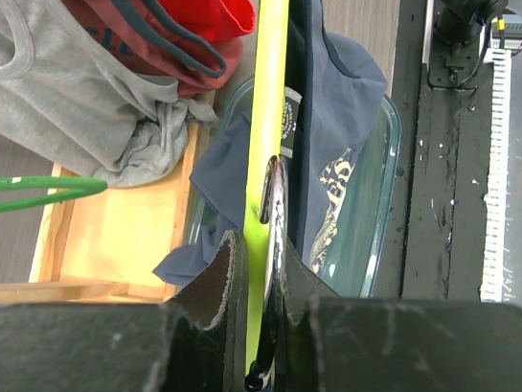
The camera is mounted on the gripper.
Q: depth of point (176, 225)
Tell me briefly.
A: Along the camera's viewing axis, point (176, 225) is 554 millimetres out.
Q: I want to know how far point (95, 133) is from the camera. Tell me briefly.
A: In this image, the depth of point (95, 133) is roughly 495 millimetres.
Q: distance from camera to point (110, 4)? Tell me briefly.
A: Point (110, 4) is at a depth of 336 millimetres.
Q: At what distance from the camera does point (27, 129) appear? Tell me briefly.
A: The range from the camera to point (27, 129) is 459 millimetres.
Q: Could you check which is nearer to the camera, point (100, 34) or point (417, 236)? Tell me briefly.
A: Between point (100, 34) and point (417, 236), the lens is nearest to point (100, 34).
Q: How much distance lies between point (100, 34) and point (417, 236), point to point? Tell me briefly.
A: The segment joining point (100, 34) and point (417, 236) has a length of 477 millimetres.
